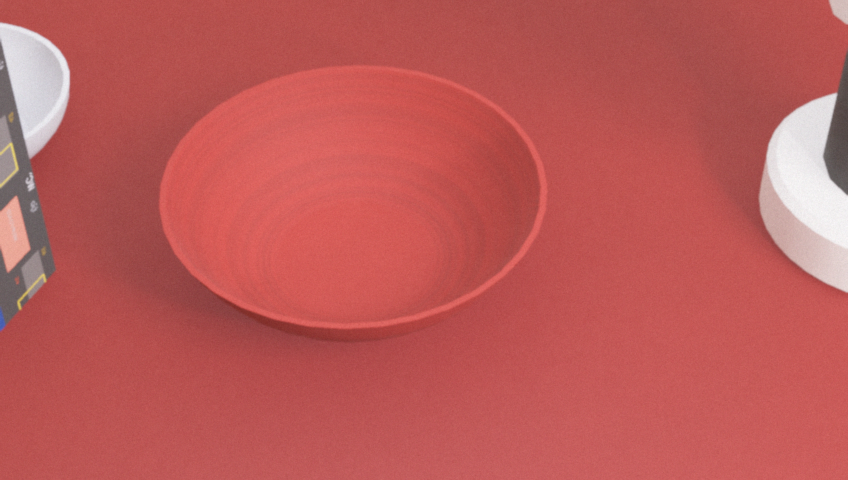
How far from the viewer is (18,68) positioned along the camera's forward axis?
868 millimetres

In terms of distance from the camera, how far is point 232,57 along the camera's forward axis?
90.5cm

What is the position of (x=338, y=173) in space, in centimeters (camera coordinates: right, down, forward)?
(-4.4, -3.5, 81.8)

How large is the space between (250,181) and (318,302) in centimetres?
8.1

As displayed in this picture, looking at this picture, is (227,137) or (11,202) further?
(227,137)

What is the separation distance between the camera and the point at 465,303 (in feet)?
2.30

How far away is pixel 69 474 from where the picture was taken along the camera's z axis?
69.3cm

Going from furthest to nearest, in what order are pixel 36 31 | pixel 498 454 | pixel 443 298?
pixel 36 31, pixel 443 298, pixel 498 454

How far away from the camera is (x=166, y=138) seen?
0.85 metres

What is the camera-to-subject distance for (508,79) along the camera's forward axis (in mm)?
890

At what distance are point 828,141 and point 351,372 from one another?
0.26m

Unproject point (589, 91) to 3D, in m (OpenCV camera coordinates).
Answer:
(0.093, -0.083, 0.882)

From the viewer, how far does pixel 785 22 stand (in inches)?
36.49

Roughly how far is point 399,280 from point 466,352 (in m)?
0.05

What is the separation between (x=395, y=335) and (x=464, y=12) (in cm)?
29.2

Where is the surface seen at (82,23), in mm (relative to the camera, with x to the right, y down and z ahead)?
(-201, -128, 928)

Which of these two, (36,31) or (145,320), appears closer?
(145,320)

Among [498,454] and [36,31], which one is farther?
[36,31]

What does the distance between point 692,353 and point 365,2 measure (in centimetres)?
32.3

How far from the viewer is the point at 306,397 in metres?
0.72

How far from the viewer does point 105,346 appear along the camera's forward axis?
74.7cm

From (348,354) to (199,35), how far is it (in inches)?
10.46

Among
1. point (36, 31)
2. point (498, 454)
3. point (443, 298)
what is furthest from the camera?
point (36, 31)
